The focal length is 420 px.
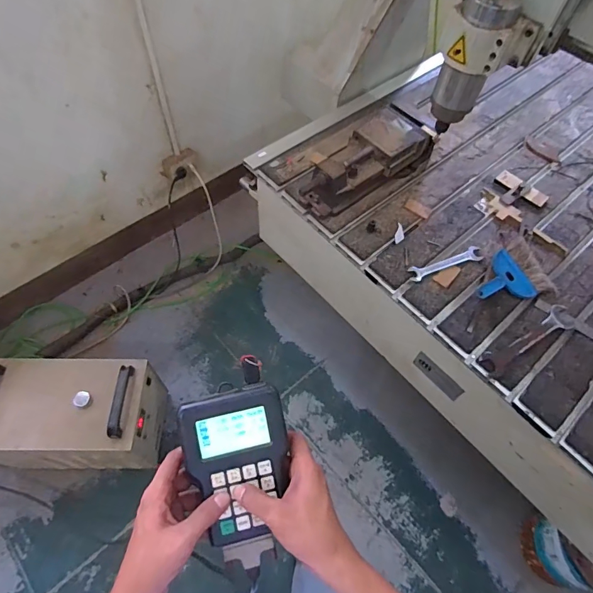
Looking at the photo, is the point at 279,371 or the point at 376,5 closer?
the point at 376,5

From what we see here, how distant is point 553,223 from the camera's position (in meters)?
1.055

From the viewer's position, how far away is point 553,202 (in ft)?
3.574

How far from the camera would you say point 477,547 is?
4.405ft

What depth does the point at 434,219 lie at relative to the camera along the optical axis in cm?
103.7

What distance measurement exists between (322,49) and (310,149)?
358 mm

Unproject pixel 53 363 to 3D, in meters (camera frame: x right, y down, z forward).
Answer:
(-0.719, 0.199, 1.226)

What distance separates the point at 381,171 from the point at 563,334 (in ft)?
1.774

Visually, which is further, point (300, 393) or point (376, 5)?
point (300, 393)

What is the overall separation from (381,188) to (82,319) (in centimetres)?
129.2

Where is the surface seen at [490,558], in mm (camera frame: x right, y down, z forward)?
(607, 819, 1324)

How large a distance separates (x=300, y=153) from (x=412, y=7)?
55.1 cm

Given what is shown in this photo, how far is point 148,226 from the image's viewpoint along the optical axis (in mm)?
1773

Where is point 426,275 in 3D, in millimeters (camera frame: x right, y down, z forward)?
(293, -47, 943)

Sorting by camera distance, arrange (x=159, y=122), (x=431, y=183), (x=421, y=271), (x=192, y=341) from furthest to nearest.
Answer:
(x=192, y=341) > (x=159, y=122) > (x=431, y=183) > (x=421, y=271)

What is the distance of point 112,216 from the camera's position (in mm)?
1637

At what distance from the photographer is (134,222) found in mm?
1722

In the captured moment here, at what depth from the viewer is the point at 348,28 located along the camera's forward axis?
46.50 inches

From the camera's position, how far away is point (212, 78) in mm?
1501

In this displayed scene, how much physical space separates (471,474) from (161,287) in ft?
4.412

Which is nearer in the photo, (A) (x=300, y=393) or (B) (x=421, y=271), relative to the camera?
(B) (x=421, y=271)

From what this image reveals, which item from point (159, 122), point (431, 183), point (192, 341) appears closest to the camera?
point (431, 183)

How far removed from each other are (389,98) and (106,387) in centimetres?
121.0
